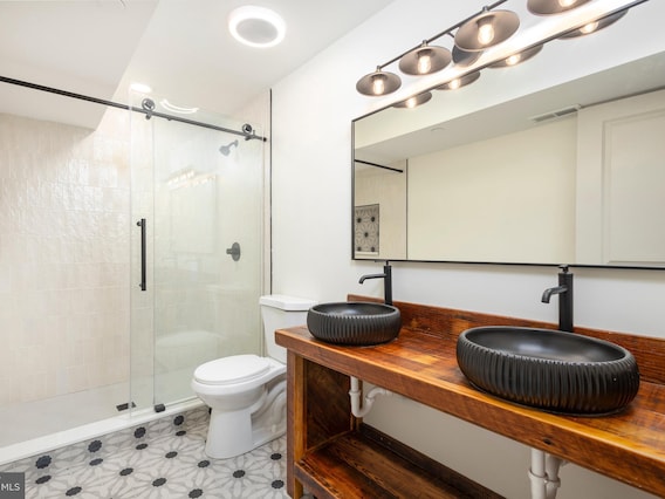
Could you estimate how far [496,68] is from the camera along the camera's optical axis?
133 cm

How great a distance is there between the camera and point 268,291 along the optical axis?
256 cm

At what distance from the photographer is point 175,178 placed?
221 cm

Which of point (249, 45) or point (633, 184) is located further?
point (249, 45)

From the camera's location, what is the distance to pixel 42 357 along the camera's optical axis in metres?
2.42

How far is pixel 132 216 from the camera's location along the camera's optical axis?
2.10 meters

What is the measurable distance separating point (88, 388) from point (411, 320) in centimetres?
262

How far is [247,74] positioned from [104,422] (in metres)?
2.44

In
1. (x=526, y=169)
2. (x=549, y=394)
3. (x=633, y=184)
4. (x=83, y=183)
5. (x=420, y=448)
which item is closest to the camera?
(x=549, y=394)

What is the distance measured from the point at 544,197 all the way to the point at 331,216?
3.58 feet

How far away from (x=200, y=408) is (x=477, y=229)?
207 cm

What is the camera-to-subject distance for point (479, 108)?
4.53 ft

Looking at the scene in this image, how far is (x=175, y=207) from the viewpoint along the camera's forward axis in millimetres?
2211

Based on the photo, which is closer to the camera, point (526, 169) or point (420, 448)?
point (526, 169)

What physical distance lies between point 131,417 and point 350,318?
1702mm

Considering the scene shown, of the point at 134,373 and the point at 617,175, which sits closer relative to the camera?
the point at 617,175

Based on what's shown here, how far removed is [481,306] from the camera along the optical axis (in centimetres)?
138

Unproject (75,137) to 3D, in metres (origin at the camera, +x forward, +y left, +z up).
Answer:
(2.54, 2.01, 0.87)

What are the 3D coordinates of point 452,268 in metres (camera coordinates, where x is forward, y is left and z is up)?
(1.48, -0.51, -0.08)

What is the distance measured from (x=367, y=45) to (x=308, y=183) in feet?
2.74

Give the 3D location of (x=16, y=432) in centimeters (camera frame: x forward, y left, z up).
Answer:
(194, 190, -110)

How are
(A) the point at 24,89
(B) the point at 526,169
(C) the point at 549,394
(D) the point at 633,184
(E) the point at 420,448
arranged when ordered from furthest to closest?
(A) the point at 24,89, (E) the point at 420,448, (B) the point at 526,169, (D) the point at 633,184, (C) the point at 549,394

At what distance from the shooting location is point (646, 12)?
1021mm
